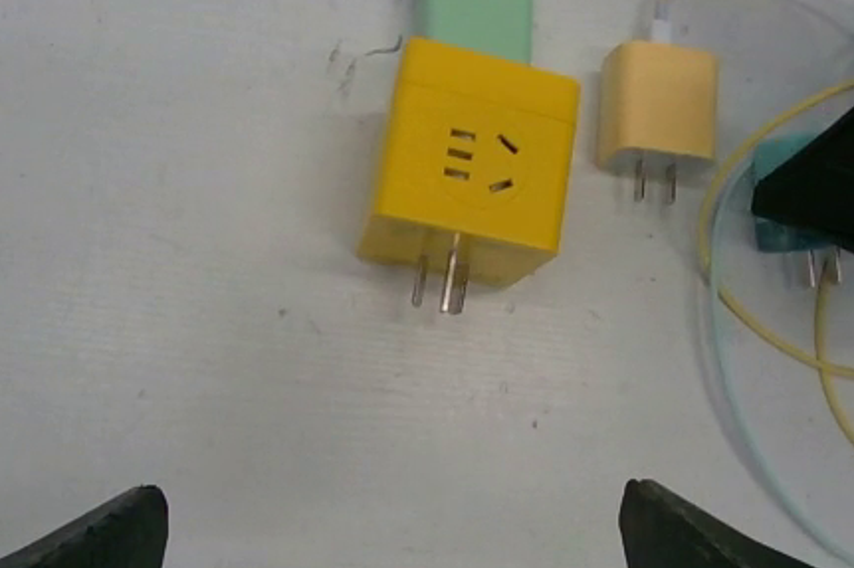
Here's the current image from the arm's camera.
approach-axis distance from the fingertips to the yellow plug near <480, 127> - 5.1 in
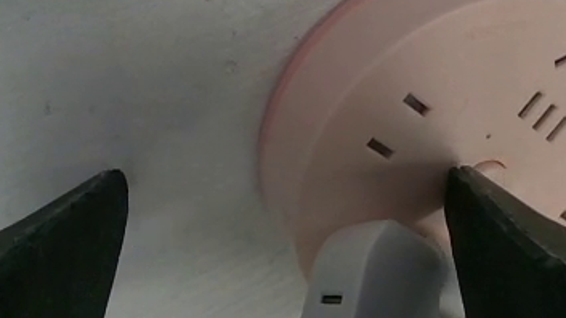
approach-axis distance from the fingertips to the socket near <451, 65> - 0.4 in
